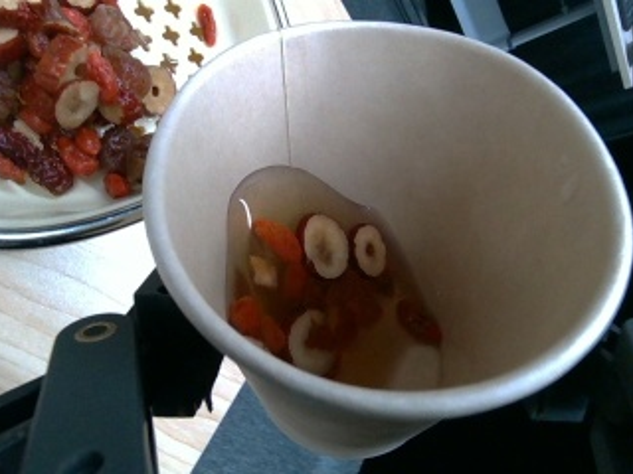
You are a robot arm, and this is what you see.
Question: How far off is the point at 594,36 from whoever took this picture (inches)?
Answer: 57.2

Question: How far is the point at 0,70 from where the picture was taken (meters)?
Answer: 0.106

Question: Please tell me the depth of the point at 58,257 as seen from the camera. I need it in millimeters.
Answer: 212

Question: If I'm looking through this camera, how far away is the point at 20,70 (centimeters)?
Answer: 11.2

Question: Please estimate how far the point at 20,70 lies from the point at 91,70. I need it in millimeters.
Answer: 19

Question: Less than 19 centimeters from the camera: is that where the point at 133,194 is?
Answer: Yes.

